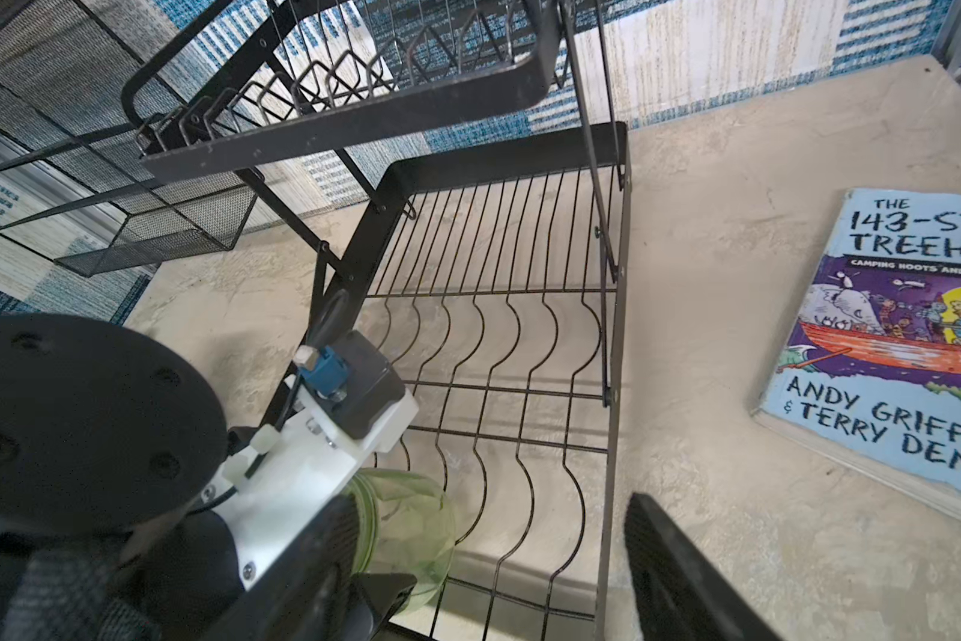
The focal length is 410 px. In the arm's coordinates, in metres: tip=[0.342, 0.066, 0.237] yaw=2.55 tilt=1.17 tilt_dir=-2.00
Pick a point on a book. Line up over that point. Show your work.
Book: pixel (922, 380)
Going straight down, the gripper lands at: (617, 601)
Gap right in the picture: about 0.197 m
Gap up in the picture: about 0.095 m
Picture right, in the arm's axes = (cos(yaw), sin(yaw)) = (cos(2.55), sin(2.55)) = (-0.830, 0.558)
Picture up, in the arm's axes = (-sin(yaw), cos(yaw)) = (-0.558, -0.830)
Move = gap right * picture right + gap up * picture up = 0.197 * (-0.830, 0.558) + 0.095 * (-0.558, -0.830) = (-0.217, 0.031) m
Goal = tip + move = (0.342, 0.066) + (-0.217, 0.031) = (0.125, 0.097) m
Length of the move = sqrt((-0.217)^2 + 0.031^2) = 0.219 m
Lined up already (within 0.02 m)? 0.219 >= 0.02, so no
